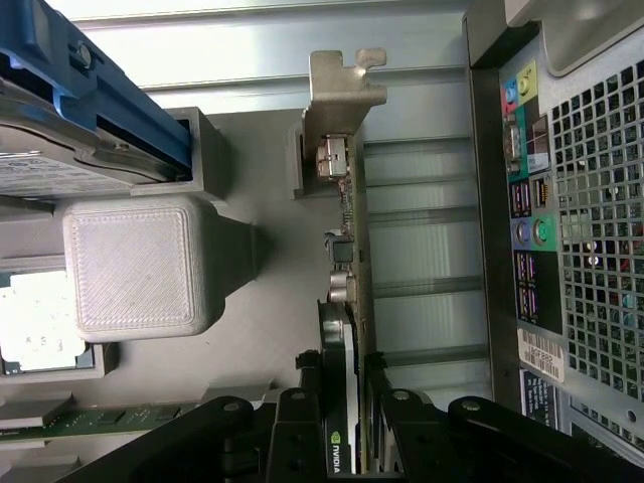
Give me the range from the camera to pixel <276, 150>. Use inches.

Approx. 8.5 in

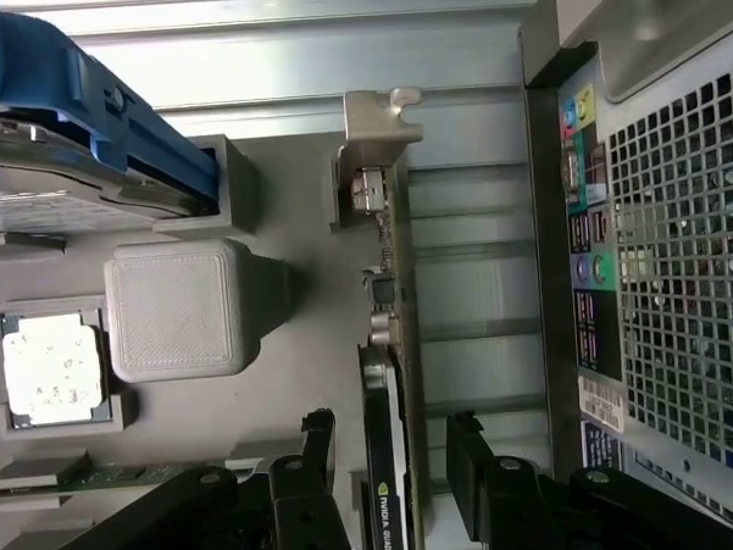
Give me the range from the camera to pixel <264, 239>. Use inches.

Approx. 9.3 in

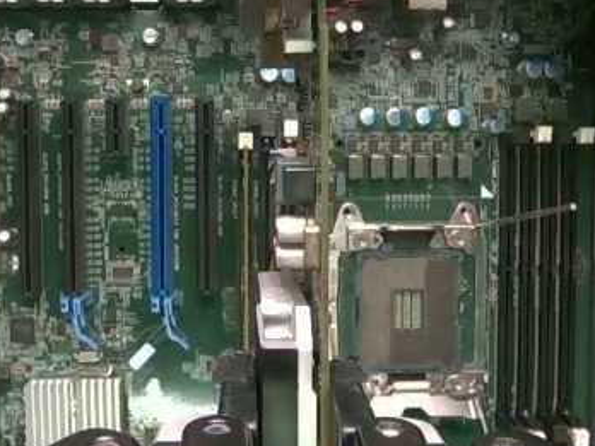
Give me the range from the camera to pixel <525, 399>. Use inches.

Approx. 13.3 in

